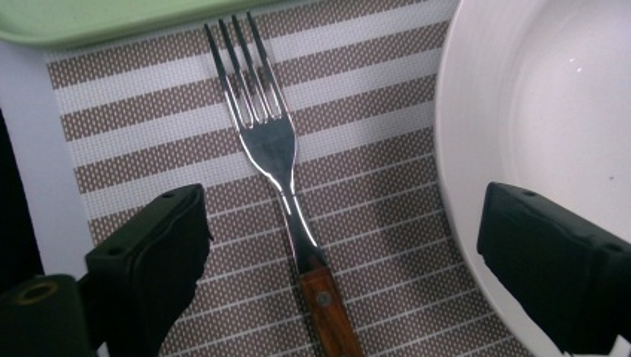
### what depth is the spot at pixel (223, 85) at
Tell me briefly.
13.7 cm or so.

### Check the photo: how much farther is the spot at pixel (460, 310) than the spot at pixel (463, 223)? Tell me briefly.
Estimated 3.3 cm.

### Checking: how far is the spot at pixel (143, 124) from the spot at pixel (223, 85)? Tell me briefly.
Just about 3.7 cm.

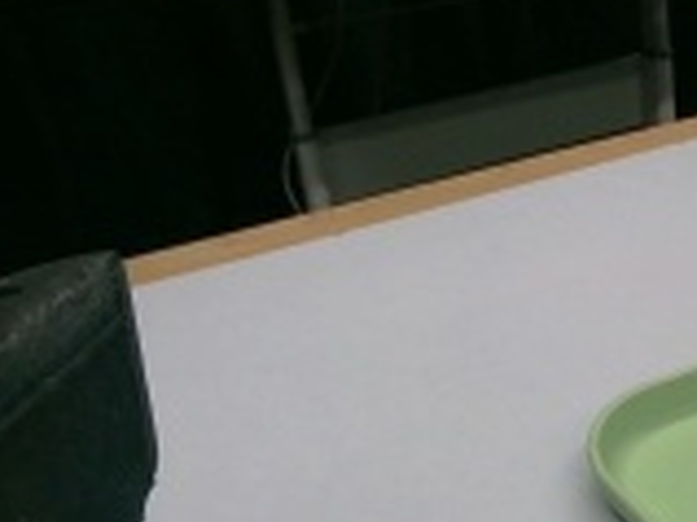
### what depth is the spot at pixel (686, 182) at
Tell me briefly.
46.9 cm or so.

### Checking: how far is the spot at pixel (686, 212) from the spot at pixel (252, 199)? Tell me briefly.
Just about 146.4 cm.

